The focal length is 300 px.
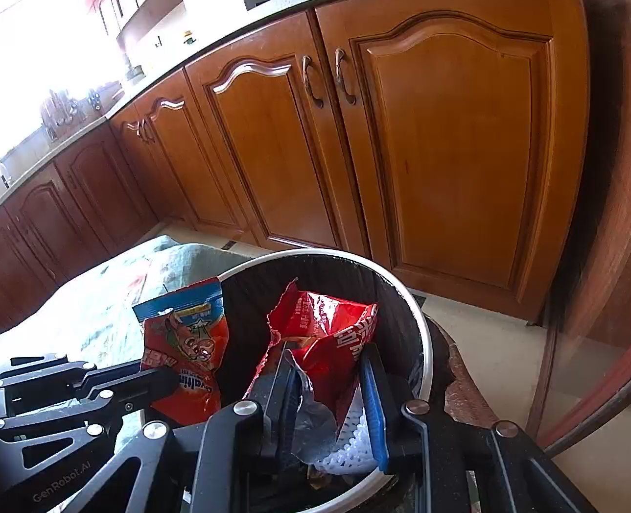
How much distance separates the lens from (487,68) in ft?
1.10

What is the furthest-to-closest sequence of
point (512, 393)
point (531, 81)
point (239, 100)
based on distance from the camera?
point (239, 100) > point (512, 393) > point (531, 81)

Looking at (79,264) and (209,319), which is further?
(79,264)

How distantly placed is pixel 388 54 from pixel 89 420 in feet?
1.85

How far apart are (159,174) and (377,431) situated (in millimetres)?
1413

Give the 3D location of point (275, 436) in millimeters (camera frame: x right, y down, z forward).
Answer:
(-11, 48, 71)

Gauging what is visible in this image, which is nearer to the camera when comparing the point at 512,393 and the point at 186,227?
the point at 512,393

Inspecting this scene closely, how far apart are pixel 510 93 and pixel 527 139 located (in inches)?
3.21

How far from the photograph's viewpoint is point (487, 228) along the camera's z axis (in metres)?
0.53

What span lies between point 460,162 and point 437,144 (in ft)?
0.17

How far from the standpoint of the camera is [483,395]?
0.54 m

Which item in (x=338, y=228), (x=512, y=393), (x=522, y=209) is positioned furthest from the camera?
(x=338, y=228)

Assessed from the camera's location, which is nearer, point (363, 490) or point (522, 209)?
point (363, 490)

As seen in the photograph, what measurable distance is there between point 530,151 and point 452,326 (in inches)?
18.62

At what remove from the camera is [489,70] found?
13.25 inches

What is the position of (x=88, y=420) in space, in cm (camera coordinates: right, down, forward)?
(-9.8, 6.7, 8.7)

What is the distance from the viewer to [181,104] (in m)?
0.80

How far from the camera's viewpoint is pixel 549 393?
436mm

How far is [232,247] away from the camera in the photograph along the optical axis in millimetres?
1166

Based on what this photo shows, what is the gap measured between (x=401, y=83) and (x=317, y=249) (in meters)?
0.38

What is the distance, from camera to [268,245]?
105.0 centimetres

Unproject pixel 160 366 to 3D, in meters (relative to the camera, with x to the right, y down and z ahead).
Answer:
(-0.084, 0.058, 0.140)

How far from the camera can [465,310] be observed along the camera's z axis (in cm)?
71.2
